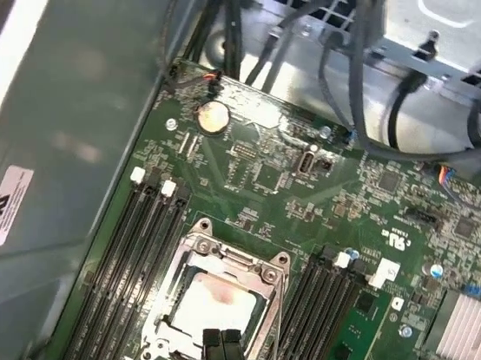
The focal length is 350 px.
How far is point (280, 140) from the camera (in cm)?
22.6
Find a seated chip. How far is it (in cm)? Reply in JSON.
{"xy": [217, 286], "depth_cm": 21.7}
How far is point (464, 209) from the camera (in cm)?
22.4
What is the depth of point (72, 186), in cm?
16.5
